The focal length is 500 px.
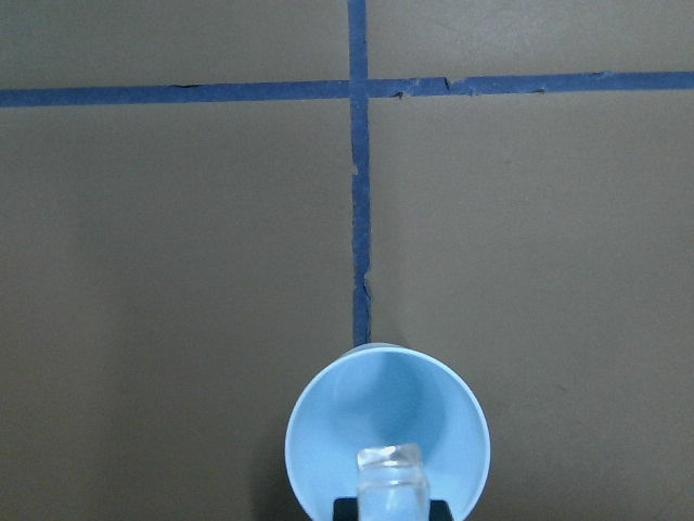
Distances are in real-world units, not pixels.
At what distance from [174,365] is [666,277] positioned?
0.271m

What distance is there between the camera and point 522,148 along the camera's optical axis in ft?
0.892

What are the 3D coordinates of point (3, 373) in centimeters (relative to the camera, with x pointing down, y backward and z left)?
(6.4, -27.9, 19.2)

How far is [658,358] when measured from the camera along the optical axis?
26.8 centimetres

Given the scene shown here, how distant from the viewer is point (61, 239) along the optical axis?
0.915 ft

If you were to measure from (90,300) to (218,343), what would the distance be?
0.248 feet

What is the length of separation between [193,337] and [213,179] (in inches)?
3.44

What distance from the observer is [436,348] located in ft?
0.892

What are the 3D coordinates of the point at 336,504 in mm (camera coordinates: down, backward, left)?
(81, -165, 4)

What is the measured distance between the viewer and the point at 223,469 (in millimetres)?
274

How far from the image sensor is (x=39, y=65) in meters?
0.281

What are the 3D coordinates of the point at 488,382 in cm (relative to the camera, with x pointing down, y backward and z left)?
(6.7, -27.1, -7.6)

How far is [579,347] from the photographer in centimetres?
26.9

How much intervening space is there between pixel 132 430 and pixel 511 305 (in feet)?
0.716

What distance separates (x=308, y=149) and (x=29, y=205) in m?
0.159

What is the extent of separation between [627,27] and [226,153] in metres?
0.229

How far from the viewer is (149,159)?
0.278m

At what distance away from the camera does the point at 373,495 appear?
0.156m
